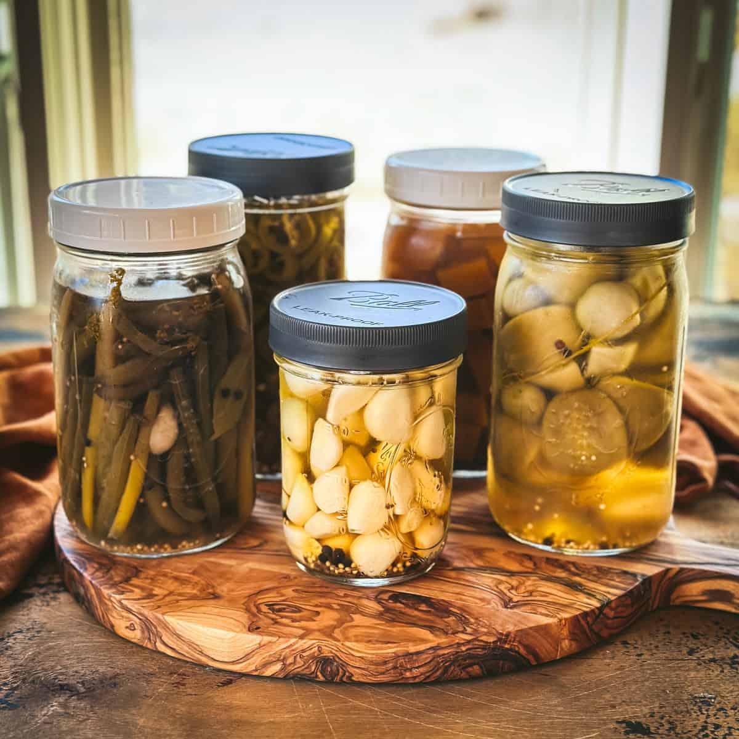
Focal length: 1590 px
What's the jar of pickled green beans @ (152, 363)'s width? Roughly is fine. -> roughly 10 cm
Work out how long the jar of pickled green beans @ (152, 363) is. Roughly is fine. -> Around 18 cm, longest side.
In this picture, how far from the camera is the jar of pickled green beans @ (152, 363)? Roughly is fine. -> Approximately 75 cm.
